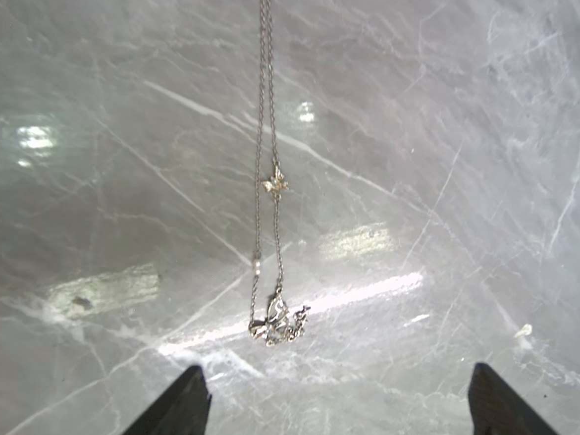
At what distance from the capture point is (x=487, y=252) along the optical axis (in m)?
0.19

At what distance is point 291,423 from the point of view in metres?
0.18

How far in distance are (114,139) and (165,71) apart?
3.3 cm

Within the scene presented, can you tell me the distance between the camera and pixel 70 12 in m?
0.14

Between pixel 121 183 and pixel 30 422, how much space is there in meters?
0.10

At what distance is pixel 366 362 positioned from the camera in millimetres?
182

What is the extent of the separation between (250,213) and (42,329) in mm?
90

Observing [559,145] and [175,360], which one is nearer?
[175,360]

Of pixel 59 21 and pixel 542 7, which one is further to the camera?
pixel 542 7

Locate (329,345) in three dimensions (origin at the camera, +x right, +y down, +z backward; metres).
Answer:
(0.022, 0.062, -0.176)

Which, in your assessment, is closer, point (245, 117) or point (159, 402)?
point (159, 402)

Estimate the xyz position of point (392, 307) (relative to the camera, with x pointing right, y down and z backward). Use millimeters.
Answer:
(57, 46, -180)

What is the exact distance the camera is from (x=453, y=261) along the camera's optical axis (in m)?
0.18

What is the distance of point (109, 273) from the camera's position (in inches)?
6.02

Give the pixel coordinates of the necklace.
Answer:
(279, 326)

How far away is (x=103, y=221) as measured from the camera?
150mm

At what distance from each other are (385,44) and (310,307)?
130 mm

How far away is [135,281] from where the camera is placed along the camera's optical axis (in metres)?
0.15
